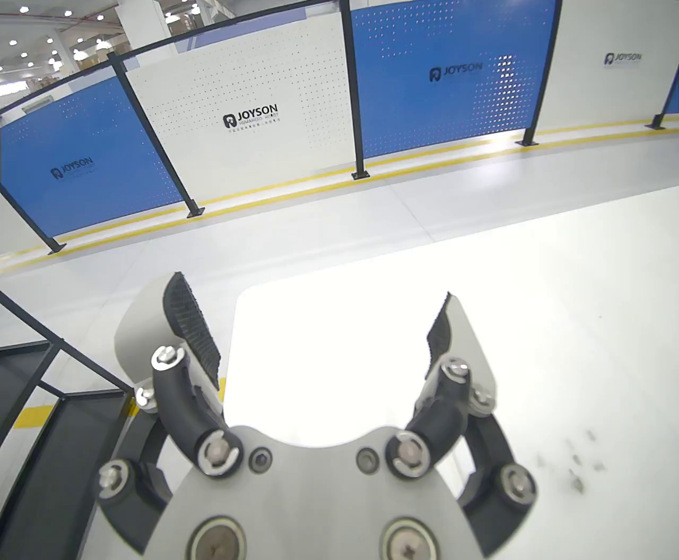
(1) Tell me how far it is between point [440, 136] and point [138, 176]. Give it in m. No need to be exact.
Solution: 2.3
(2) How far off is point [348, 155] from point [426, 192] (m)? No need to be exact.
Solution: 0.7
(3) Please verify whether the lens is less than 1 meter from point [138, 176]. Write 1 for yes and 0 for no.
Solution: 0
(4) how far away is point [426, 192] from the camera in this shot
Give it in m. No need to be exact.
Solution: 1.7
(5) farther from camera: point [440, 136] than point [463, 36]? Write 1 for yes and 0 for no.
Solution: 1
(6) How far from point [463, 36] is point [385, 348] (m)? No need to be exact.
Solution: 2.2
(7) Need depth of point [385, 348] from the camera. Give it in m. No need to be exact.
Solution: 0.3
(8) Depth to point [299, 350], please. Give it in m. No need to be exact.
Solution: 0.3
